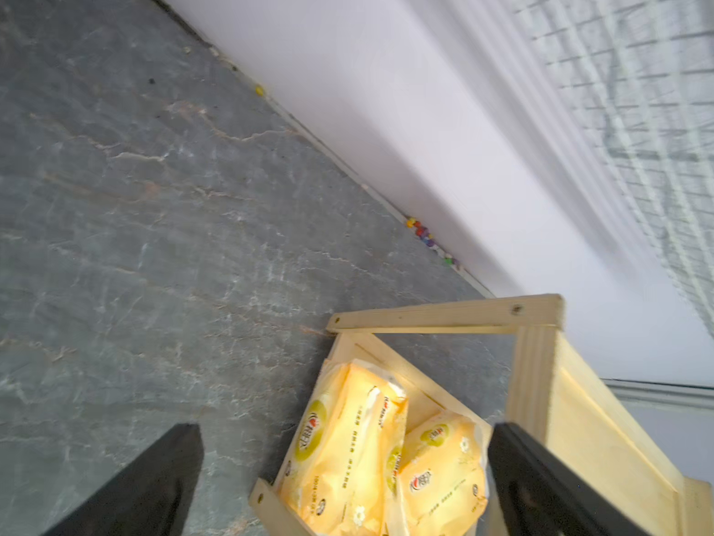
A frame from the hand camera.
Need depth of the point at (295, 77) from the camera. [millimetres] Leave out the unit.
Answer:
331
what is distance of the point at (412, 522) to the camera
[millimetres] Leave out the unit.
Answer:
292
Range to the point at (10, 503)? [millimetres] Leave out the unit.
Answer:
186
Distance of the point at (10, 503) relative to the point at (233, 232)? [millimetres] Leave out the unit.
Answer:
231
